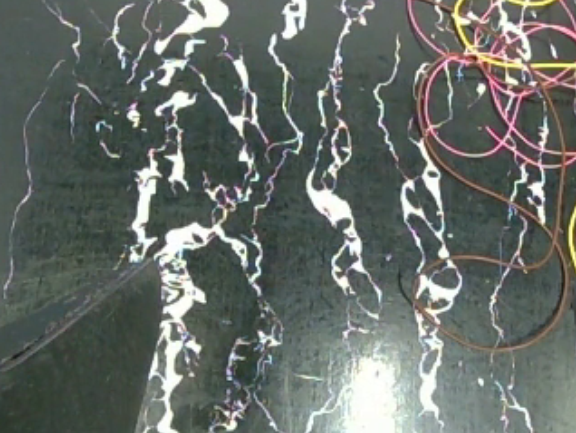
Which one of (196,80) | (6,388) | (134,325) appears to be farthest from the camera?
(196,80)

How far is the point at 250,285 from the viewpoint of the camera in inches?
15.24

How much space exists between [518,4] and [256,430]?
30.6cm

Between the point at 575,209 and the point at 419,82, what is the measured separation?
0.123 metres

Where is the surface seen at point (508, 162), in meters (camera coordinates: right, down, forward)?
(0.134, -0.033, 0.416)

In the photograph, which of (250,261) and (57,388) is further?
(250,261)

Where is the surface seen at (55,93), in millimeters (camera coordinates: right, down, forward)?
(-125, -67, 400)

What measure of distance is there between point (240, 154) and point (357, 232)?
0.079 metres

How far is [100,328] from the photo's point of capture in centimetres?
11.8

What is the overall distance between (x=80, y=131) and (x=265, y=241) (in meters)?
0.116

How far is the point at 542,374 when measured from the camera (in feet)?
1.278

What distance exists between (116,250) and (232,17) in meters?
0.151

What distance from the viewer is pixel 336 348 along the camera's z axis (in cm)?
38.4

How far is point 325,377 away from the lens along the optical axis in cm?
38.0

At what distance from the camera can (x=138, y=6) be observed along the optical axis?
16.38 inches

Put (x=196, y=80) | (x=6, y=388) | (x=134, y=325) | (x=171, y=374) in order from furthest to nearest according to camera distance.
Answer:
(x=196, y=80)
(x=171, y=374)
(x=134, y=325)
(x=6, y=388)

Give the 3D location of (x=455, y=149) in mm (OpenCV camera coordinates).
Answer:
(101, -40, 414)

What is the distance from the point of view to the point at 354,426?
14.79 inches

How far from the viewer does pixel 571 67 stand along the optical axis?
43.4 centimetres

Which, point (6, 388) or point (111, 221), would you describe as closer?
point (6, 388)

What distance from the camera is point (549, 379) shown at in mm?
390

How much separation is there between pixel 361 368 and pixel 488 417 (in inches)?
3.00

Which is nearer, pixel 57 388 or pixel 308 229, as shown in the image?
pixel 57 388
